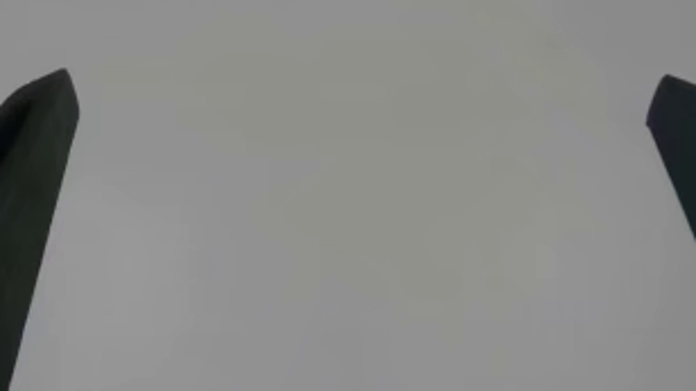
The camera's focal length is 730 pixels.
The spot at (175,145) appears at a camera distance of 12.3 inches.
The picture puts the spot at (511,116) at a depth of 13.1 inches.
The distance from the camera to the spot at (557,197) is 11.9 inches.
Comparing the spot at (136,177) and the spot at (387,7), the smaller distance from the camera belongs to the spot at (136,177).
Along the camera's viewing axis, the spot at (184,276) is 10.6 inches out.
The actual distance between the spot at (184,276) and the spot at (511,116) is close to 6.4 inches.
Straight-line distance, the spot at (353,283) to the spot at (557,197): 3.7 inches.
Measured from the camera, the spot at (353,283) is 10.6 inches away.
